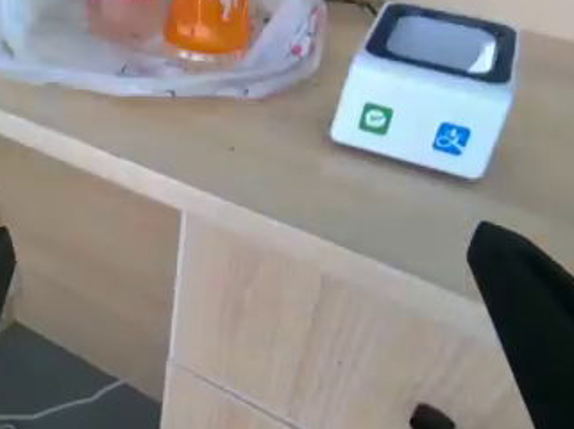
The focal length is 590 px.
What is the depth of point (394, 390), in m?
0.304
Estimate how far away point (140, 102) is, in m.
0.440
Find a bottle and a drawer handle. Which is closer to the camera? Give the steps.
Bottle: at (208, 24), depth ≈ 43.7 cm
Drawer handle: at (430, 422), depth ≈ 30.4 cm
Comparison: 30.4 < 43.7
Answer: drawer handle
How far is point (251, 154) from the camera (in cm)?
38.8
